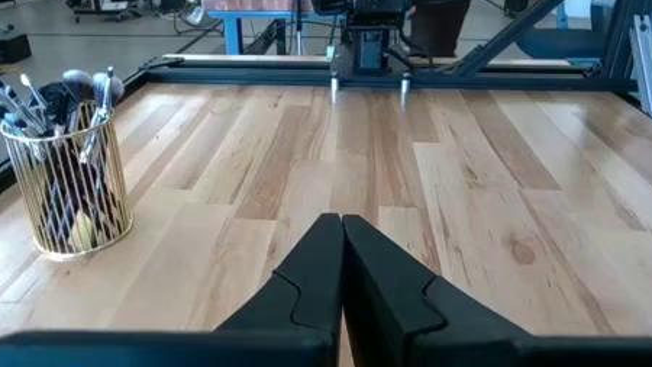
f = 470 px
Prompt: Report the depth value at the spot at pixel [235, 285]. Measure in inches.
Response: 13.1 inches

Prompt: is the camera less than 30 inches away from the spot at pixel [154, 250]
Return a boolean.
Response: true

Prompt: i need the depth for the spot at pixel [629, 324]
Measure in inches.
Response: 12.1 inches

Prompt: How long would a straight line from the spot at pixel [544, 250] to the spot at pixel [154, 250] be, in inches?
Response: 11.9 inches

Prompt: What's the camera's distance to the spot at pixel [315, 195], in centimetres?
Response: 44.1 centimetres

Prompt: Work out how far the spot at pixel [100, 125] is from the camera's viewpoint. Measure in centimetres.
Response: 34.2 centimetres

